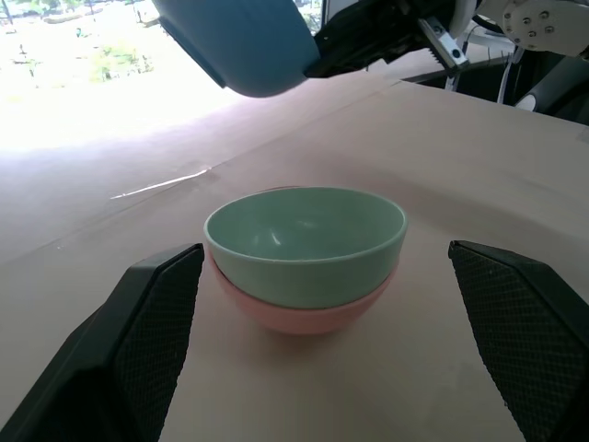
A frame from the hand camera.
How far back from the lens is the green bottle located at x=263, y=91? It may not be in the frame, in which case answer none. none
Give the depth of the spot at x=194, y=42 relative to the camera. 22.5 cm
